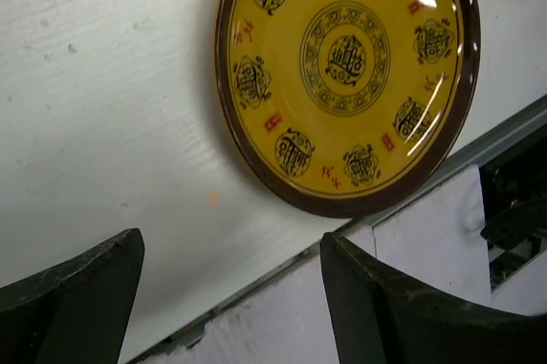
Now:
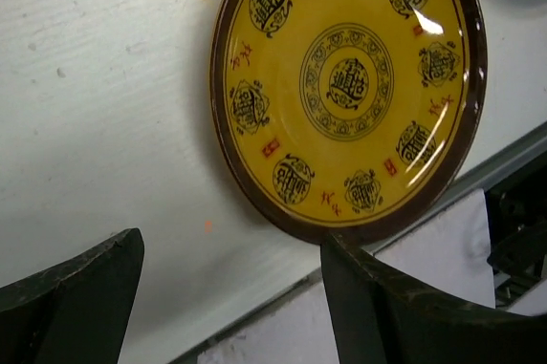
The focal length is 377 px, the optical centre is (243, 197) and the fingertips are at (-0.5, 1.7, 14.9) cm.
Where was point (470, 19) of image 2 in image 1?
out of view
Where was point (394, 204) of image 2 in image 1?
[391, 178]
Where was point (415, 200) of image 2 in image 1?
[411, 173]
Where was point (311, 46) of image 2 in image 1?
[310, 23]
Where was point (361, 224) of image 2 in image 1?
[359, 196]
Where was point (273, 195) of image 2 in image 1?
[275, 168]
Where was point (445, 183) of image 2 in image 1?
[440, 157]
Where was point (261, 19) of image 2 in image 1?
out of view
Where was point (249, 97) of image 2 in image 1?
[251, 73]
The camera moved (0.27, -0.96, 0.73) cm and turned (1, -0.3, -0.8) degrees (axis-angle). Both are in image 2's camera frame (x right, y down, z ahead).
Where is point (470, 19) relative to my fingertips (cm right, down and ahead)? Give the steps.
In image 1: out of view, so can't triangulate
Estimated depth ≈ 18.8 cm
Right of the camera ≈ 11.5 cm
Down from the camera ≈ -9.0 cm
From the fingertips = (right, down, depth) - fingertips = (11.5, -9.0, 18.8) - (-0.5, 1.7, 14.9) = (12.0, -10.7, 3.9) cm
Would closing now pinch that exact spot? no
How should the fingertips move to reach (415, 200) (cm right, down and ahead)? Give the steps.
In image 1: (411, 173)
Lens distortion: small
With the camera's turn undone = (411, 173) rotated by (-1, 0.3, 0.8) degrees = (413, 182)
Disparity in y = 182 - 200 = -18 px
Pixels from centre = 182 - 197 = -15 px
Depth = (focal length * move down - pixels from centre * move ahead) / disparity = (377 * (-0.96) - (-15) * 0.73) / (-18) = (-361.92 - (-10.95)) / (-18) = -350.97 / (-18) = 19.5 cm
Right of the camera = (x - centre x) * depth / focal length = (415 - 243) * 19.5 / 377 = 8.9 cm
Down from the camera = (y - centre y) * depth / focal length = (200 - 197) * 19.5 / 377 = 0.2 cm
From the fingertips = (right, down, depth) - fingertips = (8.9, 0.2, 19.5) - (-0.5, 1.7, 14.9) = (9.4, -1.5, 4.6) cm
Would closing now pinch that exact spot? no
